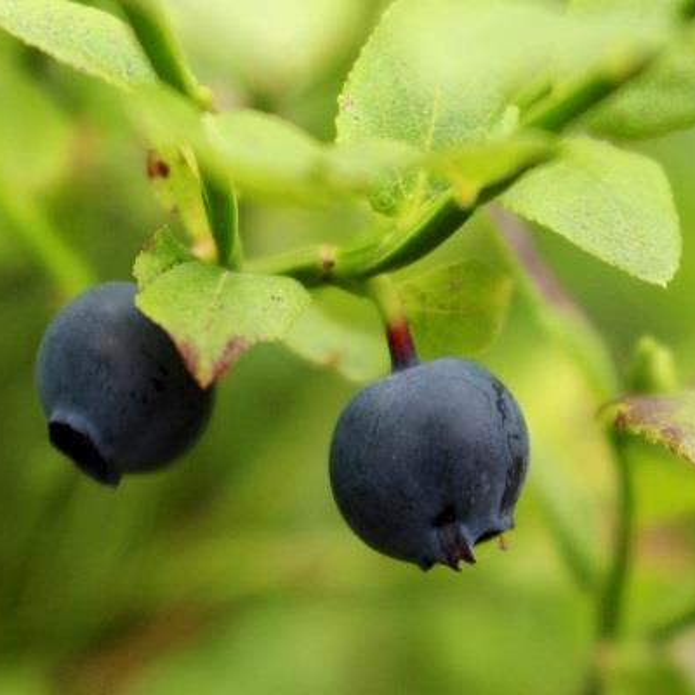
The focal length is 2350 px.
Which of these two is further from the camera: the green leaf at pixel <266, 150>, the plant stem at pixel <619, 546>?
Answer:
the plant stem
